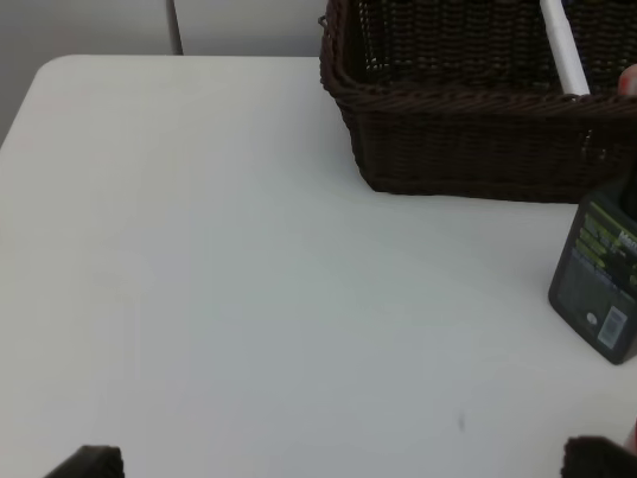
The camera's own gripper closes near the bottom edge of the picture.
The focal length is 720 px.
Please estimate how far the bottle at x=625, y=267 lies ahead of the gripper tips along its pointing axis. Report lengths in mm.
257

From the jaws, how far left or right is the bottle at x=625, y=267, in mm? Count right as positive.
159

